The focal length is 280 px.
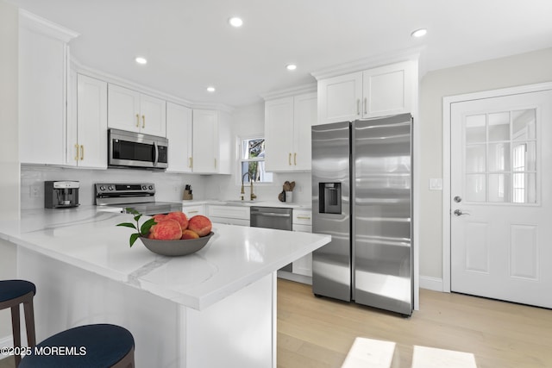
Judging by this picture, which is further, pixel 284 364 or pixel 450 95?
pixel 450 95

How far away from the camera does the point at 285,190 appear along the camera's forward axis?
12.7 feet

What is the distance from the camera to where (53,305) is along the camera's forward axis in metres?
1.56

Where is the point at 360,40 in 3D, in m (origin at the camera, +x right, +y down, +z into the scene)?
(0.73, -1.24, 2.37)

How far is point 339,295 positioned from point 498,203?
185cm

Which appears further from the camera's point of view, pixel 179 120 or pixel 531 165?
pixel 179 120

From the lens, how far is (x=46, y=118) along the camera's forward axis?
2.14 meters

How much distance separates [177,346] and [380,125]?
2.33 m

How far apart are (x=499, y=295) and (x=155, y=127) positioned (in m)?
4.38

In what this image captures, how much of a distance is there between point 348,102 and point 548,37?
175 cm

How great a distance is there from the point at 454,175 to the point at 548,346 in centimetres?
161

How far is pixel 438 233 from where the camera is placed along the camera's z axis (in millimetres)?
3053

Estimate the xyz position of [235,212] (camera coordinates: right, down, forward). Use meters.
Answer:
(-0.56, 0.39, 3.74)

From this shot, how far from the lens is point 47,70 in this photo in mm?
2150

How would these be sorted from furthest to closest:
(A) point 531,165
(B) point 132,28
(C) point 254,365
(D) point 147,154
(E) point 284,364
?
1. (D) point 147,154
2. (A) point 531,165
3. (B) point 132,28
4. (E) point 284,364
5. (C) point 254,365

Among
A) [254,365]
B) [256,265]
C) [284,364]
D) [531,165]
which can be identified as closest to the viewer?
[256,265]

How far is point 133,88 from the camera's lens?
3385 millimetres

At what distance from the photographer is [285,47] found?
8.24ft

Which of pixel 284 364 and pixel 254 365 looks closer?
pixel 254 365

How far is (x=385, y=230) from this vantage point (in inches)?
98.7

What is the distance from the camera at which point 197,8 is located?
1947 millimetres

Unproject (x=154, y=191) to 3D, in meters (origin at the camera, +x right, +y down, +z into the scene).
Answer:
(-1.77, 0.11, 4.02)

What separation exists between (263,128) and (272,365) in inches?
134
